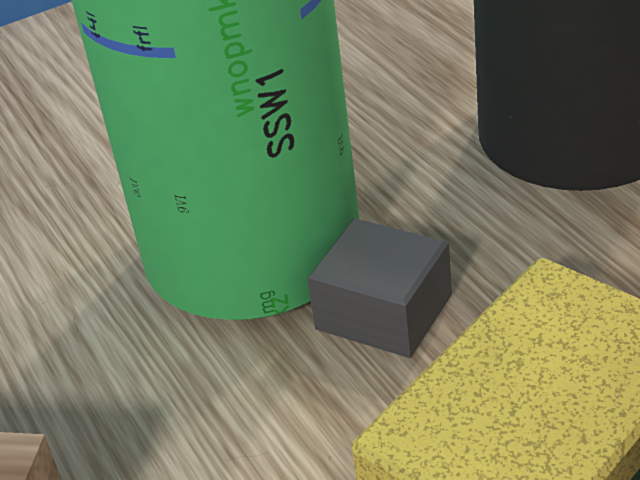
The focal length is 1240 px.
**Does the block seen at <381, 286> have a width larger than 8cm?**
no

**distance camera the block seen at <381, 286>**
38.1cm

